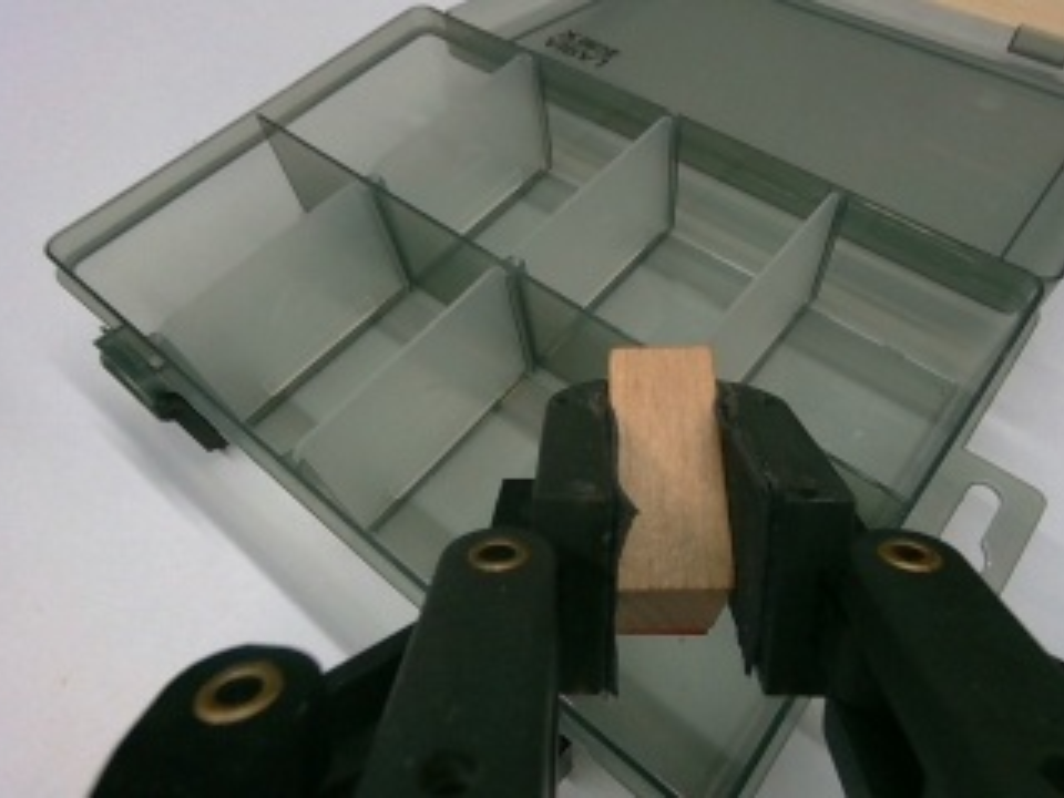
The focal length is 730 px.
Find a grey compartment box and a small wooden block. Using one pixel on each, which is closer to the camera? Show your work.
Grey compartment box: pixel (766, 181), depth: about 18.2 cm
Small wooden block: pixel (673, 563), depth: about 7.7 cm
Comparison: 7.7 < 18.2
Closer to the camera: small wooden block
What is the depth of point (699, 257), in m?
0.214
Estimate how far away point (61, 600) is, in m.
0.168
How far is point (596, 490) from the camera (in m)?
0.068
